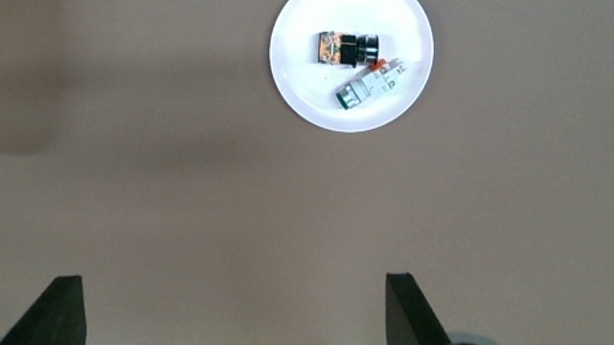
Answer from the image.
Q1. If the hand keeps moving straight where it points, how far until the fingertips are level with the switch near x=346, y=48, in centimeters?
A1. 41.9 centimeters

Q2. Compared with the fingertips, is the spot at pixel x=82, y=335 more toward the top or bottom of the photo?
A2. Bottom

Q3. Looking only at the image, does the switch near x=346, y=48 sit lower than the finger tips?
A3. No

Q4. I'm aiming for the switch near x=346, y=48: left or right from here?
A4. Right

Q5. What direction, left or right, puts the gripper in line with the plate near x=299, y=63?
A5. Right

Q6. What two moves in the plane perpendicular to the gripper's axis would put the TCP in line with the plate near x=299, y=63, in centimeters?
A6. Right 5.1 centimeters / up 4.9 centimeters

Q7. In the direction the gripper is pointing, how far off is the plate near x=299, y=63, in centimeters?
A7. 44.0 centimeters

